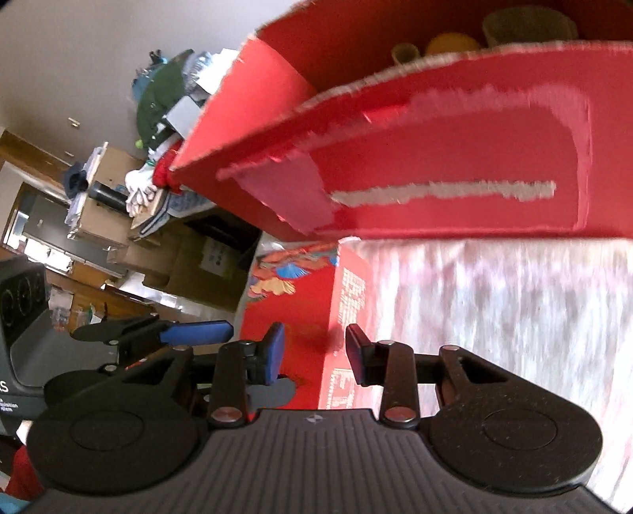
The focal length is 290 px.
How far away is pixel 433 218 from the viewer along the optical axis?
0.16 metres

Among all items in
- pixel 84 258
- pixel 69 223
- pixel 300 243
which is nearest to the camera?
pixel 300 243

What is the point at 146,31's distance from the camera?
579mm

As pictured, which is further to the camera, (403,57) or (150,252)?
(150,252)

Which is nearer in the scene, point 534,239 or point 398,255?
point 534,239

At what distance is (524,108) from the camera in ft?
0.22

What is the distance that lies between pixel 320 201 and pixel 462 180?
86 mm

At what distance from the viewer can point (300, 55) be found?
0.27 meters

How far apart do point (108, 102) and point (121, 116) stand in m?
0.10

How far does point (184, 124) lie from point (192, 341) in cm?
46.9

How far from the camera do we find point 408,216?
165 mm

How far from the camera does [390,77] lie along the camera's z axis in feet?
0.26

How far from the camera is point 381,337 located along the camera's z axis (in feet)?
0.62

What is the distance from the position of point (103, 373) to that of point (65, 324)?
2.46 meters

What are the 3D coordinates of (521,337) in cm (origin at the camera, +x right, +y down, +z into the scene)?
(11.6, 4.6, 13.2)

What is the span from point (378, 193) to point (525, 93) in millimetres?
94

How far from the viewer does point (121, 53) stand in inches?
25.90

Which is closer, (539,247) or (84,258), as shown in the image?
(539,247)

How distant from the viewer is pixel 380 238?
21.1 cm

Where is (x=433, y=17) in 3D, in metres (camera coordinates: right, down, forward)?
(0.105, -0.210, 0.181)

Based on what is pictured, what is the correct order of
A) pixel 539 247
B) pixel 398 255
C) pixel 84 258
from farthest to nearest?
pixel 84 258 → pixel 398 255 → pixel 539 247

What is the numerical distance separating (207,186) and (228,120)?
0.257ft

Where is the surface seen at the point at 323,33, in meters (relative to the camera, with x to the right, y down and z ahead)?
(0.008, -0.220, 0.231)
